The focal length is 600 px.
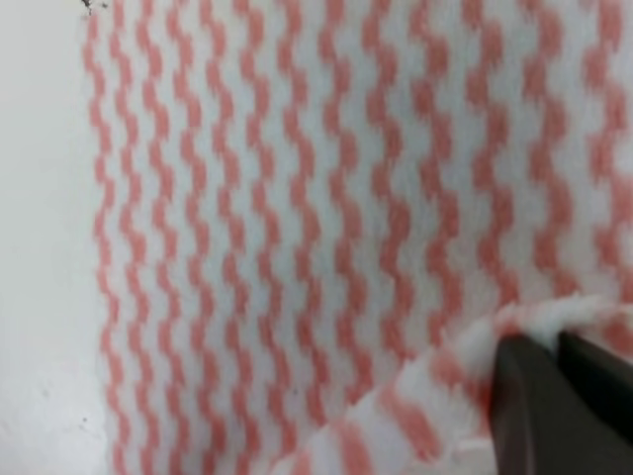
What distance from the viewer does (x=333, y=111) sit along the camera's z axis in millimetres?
185

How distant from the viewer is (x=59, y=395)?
248 millimetres

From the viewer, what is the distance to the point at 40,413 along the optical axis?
0.254 meters

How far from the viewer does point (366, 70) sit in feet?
0.589

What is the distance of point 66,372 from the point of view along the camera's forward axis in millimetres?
245

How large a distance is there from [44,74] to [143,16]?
5.8 centimetres

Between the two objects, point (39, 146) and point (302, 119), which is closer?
point (302, 119)

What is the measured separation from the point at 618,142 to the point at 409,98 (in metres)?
0.056

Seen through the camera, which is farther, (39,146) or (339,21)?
(39,146)

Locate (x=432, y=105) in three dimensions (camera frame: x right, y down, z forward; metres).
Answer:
(0.036, -0.042, 0.171)

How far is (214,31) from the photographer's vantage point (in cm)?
20.3

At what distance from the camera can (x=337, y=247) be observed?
18.4 cm

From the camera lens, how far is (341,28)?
183mm

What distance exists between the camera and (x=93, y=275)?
0.234m

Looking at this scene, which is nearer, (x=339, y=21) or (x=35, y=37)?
(x=339, y=21)

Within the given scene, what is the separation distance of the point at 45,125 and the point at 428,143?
16.2 cm

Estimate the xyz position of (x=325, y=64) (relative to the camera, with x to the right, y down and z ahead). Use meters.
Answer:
(0.006, -0.058, 0.186)

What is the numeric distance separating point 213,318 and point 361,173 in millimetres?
72

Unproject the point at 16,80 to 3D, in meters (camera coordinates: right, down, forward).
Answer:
(-0.121, -0.073, 0.255)

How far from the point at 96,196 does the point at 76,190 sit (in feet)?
0.046

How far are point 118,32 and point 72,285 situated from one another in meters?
0.099
